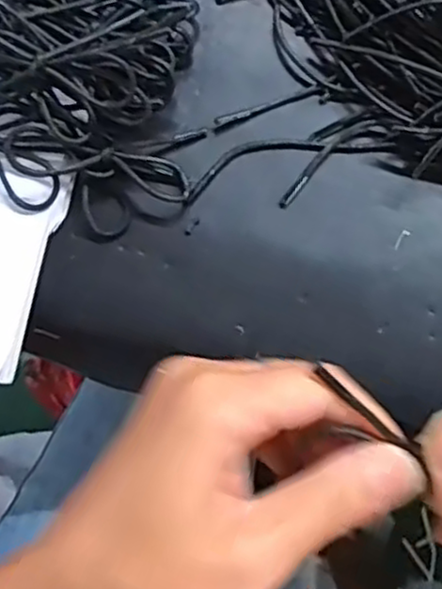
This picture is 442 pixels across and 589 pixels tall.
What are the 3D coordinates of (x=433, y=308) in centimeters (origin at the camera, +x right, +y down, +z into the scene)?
(8.9, 0.5, 29.2)

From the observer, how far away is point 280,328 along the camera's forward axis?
0.295 m

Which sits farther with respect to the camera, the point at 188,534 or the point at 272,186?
the point at 272,186

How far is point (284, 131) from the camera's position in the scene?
30.1 cm

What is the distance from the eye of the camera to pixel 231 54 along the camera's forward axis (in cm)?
30.7

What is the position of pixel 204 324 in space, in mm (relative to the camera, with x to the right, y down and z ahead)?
(-6, 11, 298)

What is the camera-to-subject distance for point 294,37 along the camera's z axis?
1.002ft

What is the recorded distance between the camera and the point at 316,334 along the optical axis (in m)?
0.293

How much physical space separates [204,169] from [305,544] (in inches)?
6.03

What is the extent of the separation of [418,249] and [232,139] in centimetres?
9.3

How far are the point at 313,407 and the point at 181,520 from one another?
49 mm

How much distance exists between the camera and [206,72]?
1.000 feet

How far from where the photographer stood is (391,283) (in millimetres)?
293

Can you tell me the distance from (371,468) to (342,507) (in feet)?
0.046

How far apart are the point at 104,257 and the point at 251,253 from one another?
6.1 centimetres

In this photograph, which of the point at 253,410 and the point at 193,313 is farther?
the point at 193,313

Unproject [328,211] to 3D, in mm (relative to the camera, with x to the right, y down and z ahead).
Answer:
(46, -36, 296)

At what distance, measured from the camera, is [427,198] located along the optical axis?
298mm

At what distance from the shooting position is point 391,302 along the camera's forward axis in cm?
29.3

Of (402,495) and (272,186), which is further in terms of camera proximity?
(272,186)

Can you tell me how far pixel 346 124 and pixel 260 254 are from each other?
69 mm
